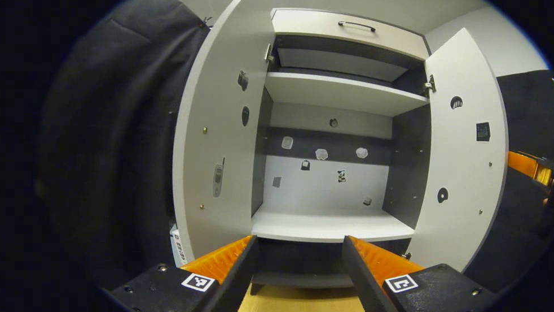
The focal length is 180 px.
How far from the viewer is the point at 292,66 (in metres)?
0.622

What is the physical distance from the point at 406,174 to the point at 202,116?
585 mm

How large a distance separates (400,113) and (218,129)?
62.9cm

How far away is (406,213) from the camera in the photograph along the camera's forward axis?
0.419 meters

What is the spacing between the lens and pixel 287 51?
49.8cm

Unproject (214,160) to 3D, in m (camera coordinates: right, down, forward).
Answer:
(-0.080, 0.007, 0.220)

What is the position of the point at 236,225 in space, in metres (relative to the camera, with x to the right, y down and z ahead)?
(-0.077, 0.139, 0.296)

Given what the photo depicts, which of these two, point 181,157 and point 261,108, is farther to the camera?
point 261,108

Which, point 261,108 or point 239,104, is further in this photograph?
point 261,108

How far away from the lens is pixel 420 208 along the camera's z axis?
352 mm

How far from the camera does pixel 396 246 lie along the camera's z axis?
404mm

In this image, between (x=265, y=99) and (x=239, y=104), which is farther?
(x=265, y=99)

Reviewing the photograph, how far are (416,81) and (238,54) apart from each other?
530 millimetres

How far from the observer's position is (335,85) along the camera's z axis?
42.0 cm

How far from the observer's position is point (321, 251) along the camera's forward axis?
0.556 meters

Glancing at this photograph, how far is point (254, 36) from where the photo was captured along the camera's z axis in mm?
261

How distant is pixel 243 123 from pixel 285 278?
477 millimetres

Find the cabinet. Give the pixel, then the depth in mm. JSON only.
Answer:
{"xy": [337, 123], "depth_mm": 639}
